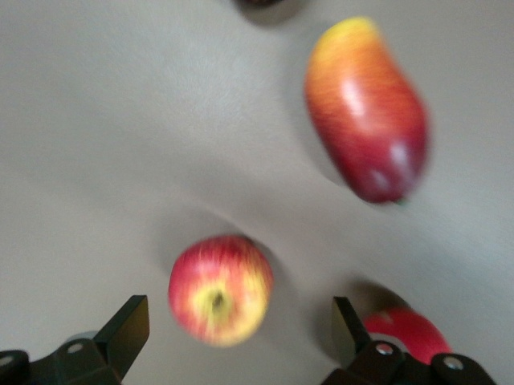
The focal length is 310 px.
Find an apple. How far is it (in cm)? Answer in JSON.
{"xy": [222, 277], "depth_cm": 20.4}
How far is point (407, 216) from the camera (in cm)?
24.4
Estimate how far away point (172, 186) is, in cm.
26.0
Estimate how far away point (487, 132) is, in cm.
22.9
